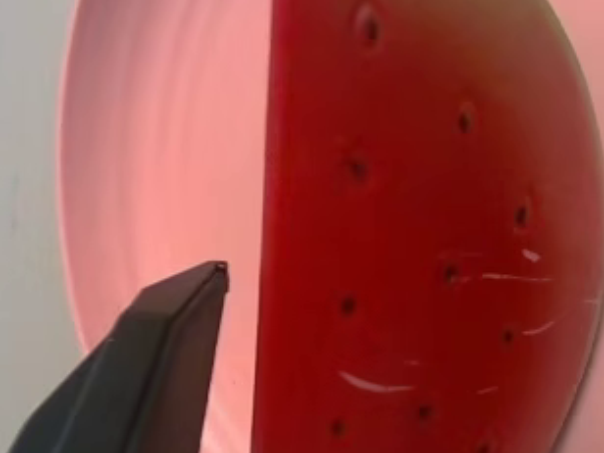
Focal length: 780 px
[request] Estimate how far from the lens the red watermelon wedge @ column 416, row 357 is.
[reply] 97 millimeters
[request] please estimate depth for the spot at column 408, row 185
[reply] 91 millimeters
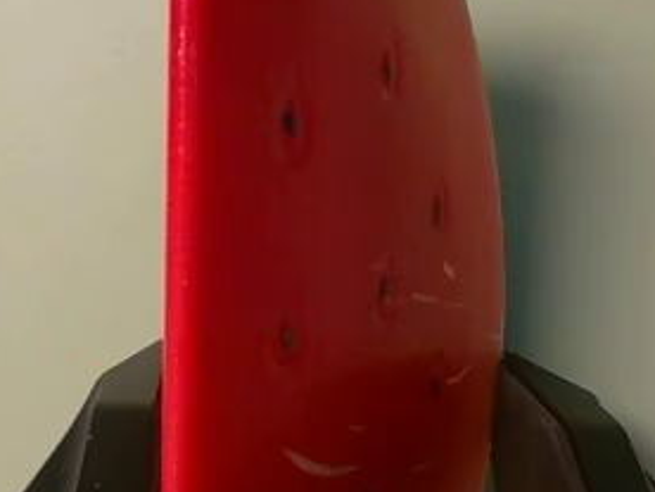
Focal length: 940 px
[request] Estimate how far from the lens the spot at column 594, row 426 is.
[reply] 105 millimeters
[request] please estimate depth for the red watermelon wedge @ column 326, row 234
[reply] 86 millimeters
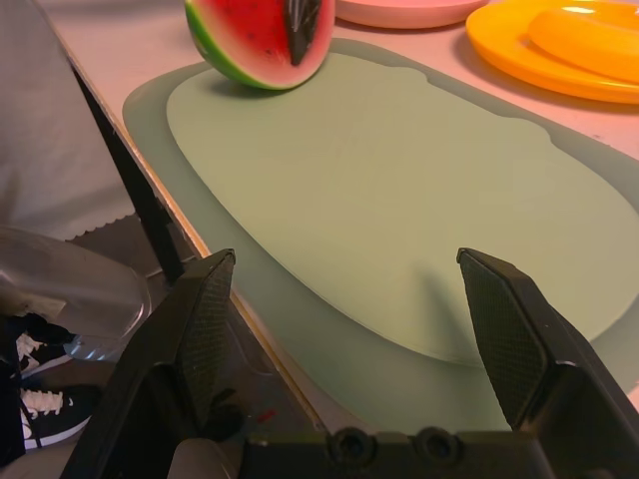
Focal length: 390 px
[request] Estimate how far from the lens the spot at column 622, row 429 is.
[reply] 65 millimeters
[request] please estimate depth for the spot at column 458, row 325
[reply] 139 millimeters
